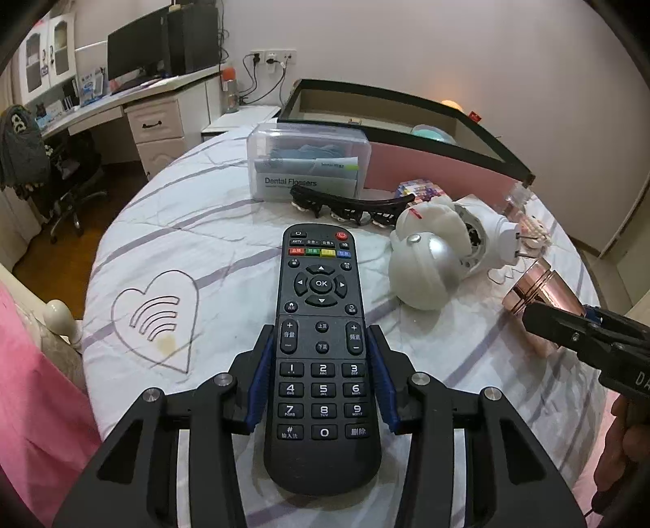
what depth is the remote near (x=322, y=358) at
Use inches. Answer in JSON.
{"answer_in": 4.0}

The spot at pixel (x=486, y=200) to the spot at pixel (x=185, y=398), how far? Use inches. Answer in JSON.
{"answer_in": 11.5}

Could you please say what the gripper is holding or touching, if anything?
A black remote control

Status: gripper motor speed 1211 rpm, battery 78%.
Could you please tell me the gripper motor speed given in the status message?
1211 rpm

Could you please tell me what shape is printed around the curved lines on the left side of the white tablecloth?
It is a heart shape.

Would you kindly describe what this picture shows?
A gripper's two black jaws are on either side of a black remote control on a table with a white patterned cloth, among a clear plastic container, a hair clip and other small items, with a desk and monitor in the background.

